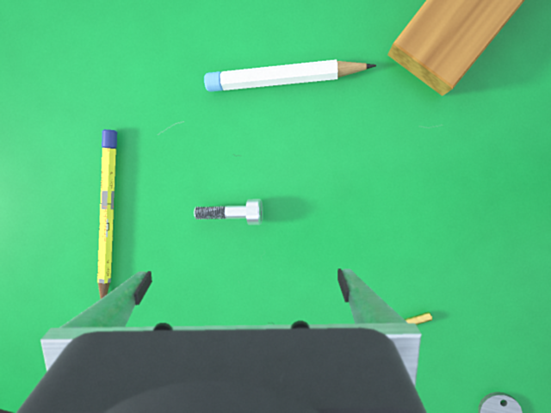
Looking at this photo, what's the depth of the block near (449, 38)? Round it. Don't use digits. -> twenty-one centimetres
Depth of the bolt near (233, 212) from the viewer? Round it. Don't use digits. -> twenty-four centimetres
How much distance separates the camera from the pencil near (281, 75)? Round it. Don't use digits. -> twenty-four centimetres
